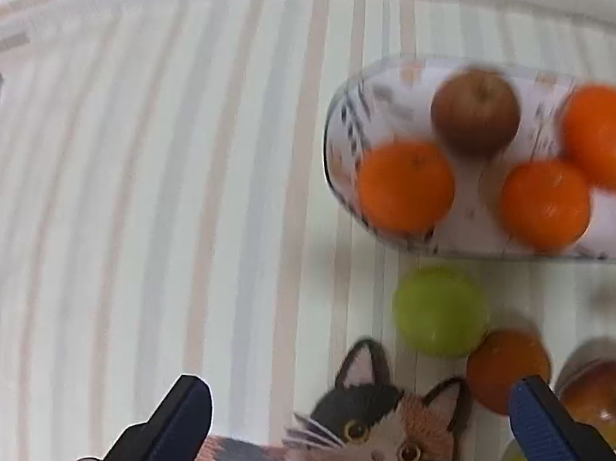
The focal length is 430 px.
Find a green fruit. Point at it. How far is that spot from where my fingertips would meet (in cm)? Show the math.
Where the fingertips would meet: pixel (357, 372), depth ≈ 13.1 cm
Green fruit: pixel (439, 307), depth ≈ 24.3 cm
Forward = object depth - fingertip depth = 24.3 - 13.1 = 11.2 cm
Right of the fingertips ≈ 4.6 cm
Down from the fingertips ≈ -0.8 cm
Straight-line distance = √(forward² + right² + down²) = √(11.2² + 4.6² + (-0.8)²) = 12.1 cm
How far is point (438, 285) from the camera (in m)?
0.248
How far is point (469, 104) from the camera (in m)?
0.262
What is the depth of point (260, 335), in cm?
28.6
